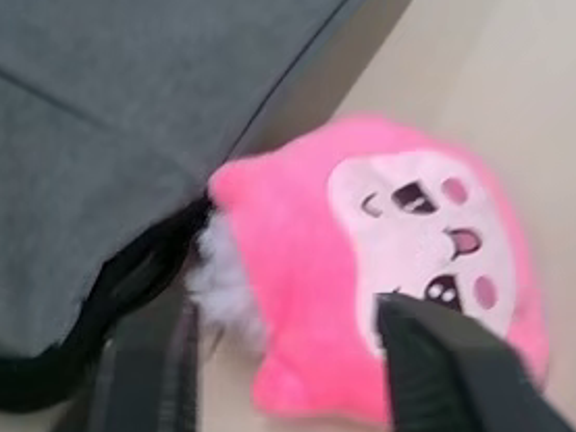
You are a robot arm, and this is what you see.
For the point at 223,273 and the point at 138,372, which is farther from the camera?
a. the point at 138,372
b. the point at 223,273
b. the point at 223,273
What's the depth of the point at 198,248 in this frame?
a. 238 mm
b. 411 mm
a. 238 mm
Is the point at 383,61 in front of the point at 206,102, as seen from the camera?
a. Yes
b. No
b. No
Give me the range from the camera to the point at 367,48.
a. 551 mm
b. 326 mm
b. 326 mm
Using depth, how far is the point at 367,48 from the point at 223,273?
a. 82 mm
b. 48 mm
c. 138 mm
c. 138 mm
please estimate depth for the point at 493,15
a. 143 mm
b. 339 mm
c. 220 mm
b. 339 mm
